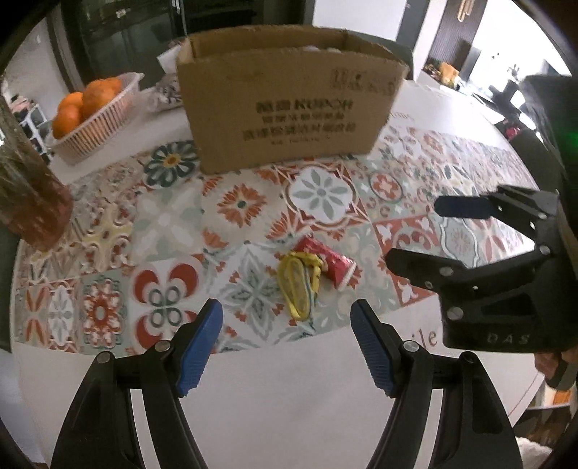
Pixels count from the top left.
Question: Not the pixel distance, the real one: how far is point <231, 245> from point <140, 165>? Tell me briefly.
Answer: The distance is about 8.1 inches.

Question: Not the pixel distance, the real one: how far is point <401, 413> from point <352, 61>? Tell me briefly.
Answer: The distance is about 9.7 inches.

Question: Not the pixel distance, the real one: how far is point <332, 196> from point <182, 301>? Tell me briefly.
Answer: The distance is about 7.8 inches.

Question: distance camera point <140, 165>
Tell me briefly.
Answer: I'd estimate 10.4 inches.

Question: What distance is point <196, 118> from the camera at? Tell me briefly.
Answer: It's about 6.9 inches away.

